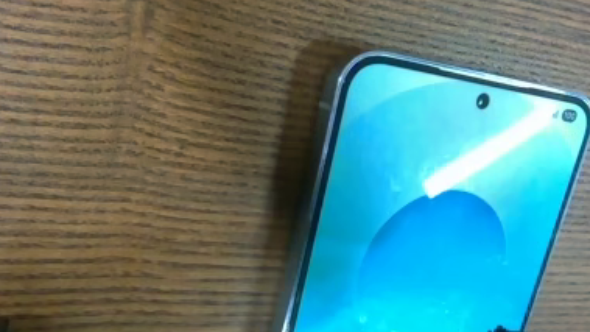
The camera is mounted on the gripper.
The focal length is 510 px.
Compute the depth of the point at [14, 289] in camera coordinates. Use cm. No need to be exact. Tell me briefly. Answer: Approximately 9 cm.
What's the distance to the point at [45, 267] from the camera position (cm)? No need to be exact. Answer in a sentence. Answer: Its depth is about 9 cm.
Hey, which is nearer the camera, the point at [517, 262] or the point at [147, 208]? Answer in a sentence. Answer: That would be the point at [147, 208].
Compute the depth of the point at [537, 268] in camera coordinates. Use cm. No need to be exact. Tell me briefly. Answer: Estimated at 13 cm.
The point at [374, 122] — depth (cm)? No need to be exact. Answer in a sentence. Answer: The camera is 10 cm from the point at [374, 122].
